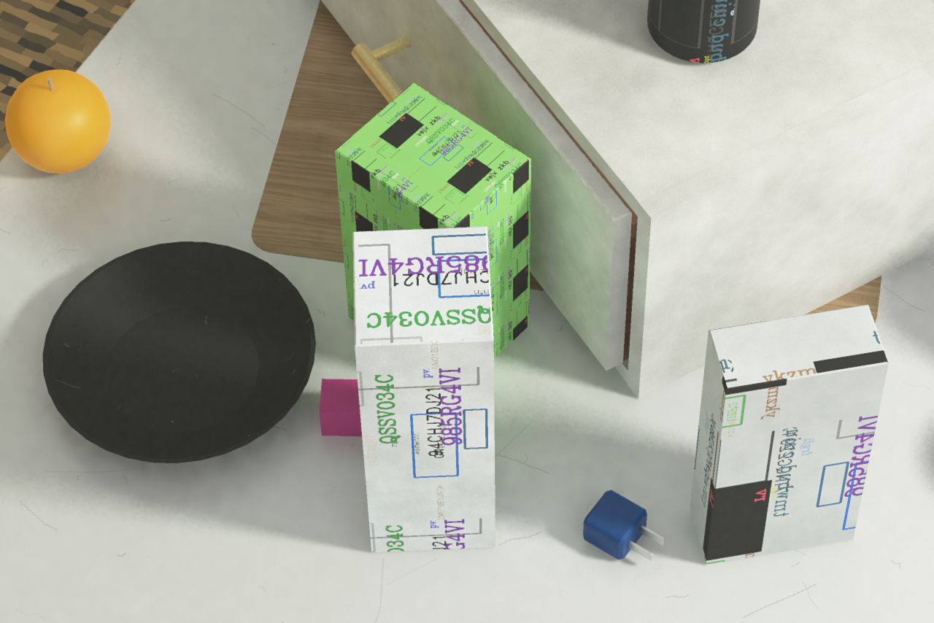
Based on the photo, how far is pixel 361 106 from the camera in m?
1.745

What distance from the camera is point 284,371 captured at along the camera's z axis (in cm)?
160.1

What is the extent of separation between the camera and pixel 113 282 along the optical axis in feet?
5.369

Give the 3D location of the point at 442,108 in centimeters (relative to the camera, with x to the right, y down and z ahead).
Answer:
(-1.4, -11.8, 152.7)

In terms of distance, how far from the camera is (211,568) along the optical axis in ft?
5.034

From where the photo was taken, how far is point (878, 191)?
5.168 feet

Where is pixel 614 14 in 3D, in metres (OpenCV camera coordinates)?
(0.087, -0.176, 1.551)

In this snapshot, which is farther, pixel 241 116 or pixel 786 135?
pixel 241 116

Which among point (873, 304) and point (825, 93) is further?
point (873, 304)

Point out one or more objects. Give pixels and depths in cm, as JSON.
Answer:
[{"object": "charger", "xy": [618, 526], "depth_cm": 152.0}, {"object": "box", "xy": [426, 387], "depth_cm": 140.4}]

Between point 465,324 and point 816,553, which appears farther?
point 816,553

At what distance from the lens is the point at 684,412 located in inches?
62.82

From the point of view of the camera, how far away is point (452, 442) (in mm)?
1448

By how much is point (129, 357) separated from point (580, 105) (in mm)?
331

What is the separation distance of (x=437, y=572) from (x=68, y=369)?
26.4 centimetres

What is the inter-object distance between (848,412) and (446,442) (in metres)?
0.221

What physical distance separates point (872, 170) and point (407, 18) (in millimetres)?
308

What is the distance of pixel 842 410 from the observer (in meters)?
1.424
